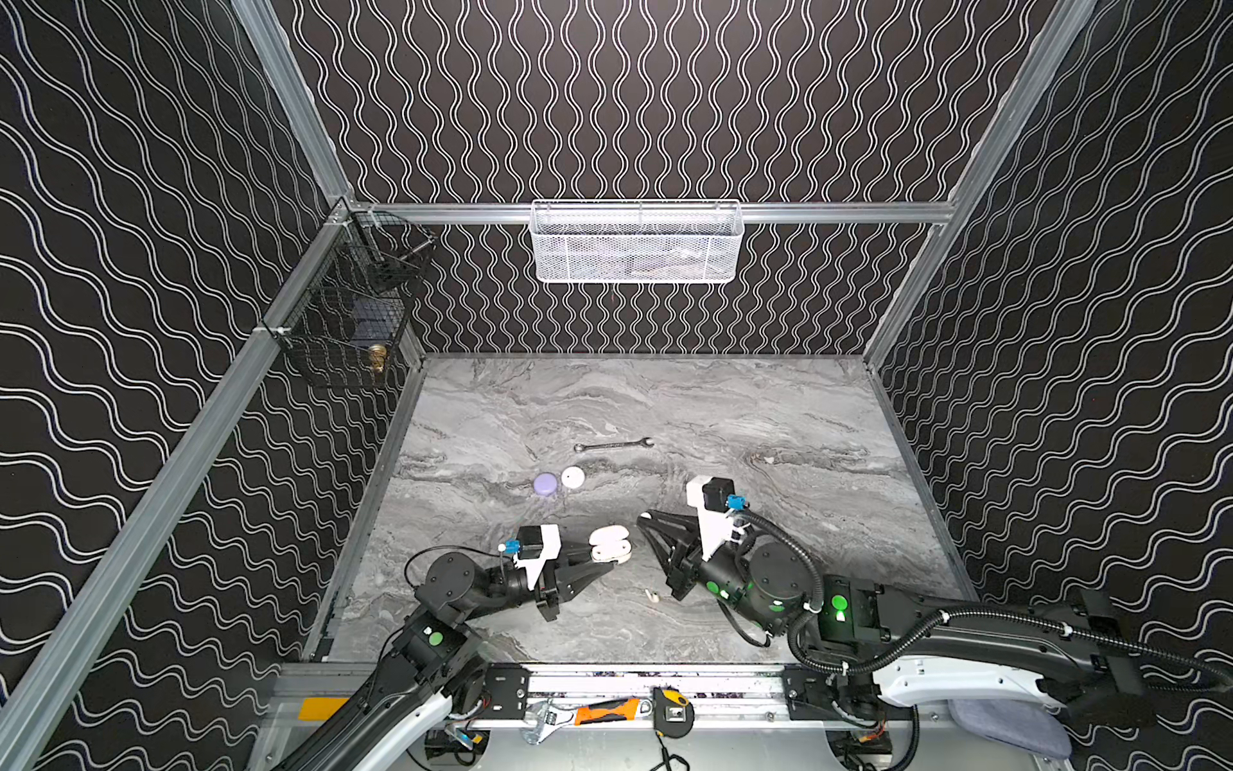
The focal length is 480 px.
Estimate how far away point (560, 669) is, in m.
0.795
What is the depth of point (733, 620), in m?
0.562
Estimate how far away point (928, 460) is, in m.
1.046
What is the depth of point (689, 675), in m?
0.792
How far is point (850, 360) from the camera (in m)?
1.233
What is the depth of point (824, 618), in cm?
49.9
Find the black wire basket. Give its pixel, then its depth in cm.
(346, 325), 94.9 cm
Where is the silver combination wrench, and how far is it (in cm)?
(646, 442), 106.2 cm
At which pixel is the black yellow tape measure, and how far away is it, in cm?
(670, 707), 71.9 cm
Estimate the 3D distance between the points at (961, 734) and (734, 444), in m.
0.594
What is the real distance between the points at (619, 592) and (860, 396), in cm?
74.2
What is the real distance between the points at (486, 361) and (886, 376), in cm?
102.7
